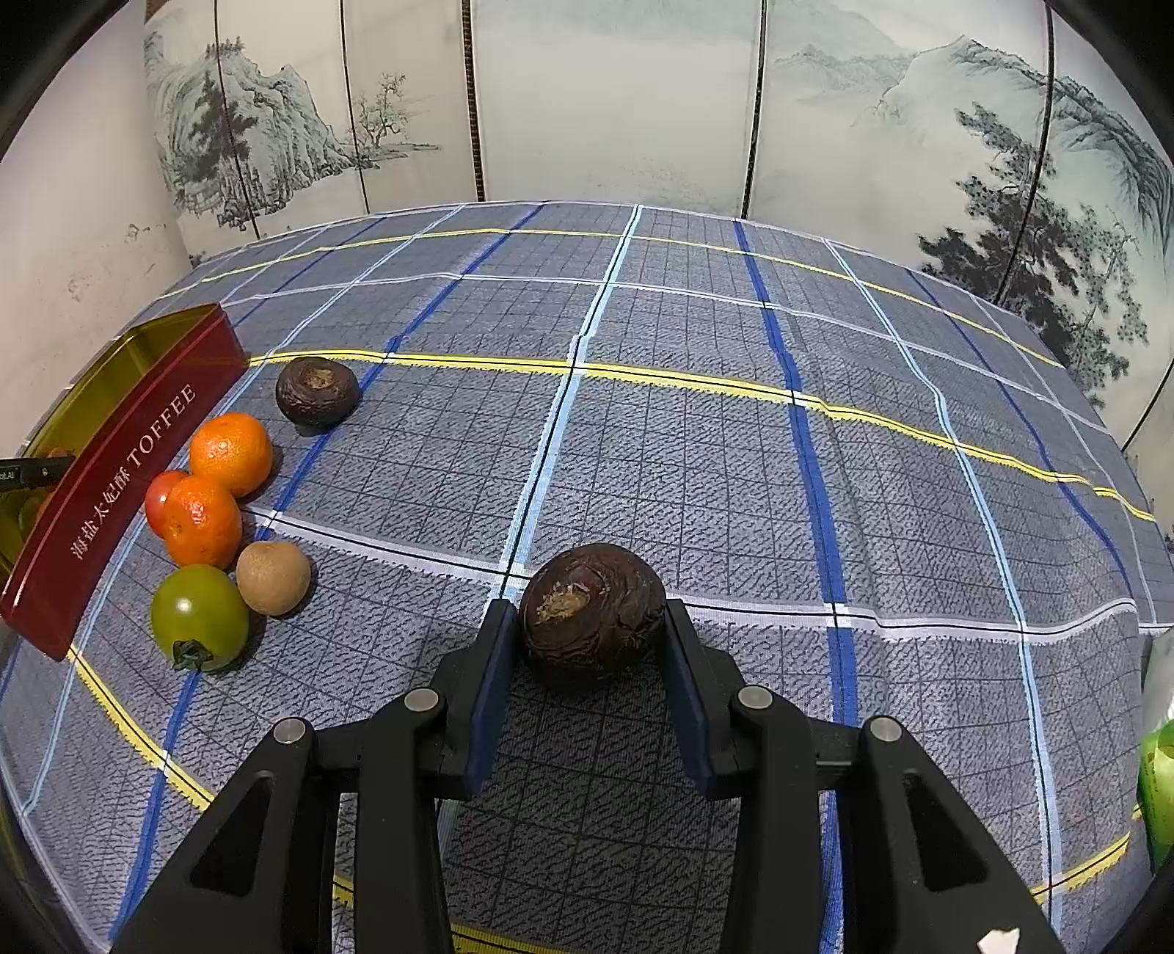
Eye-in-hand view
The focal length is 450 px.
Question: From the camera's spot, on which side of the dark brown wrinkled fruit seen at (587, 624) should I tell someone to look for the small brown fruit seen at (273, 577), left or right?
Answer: left

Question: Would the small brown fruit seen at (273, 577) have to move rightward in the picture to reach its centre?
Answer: yes

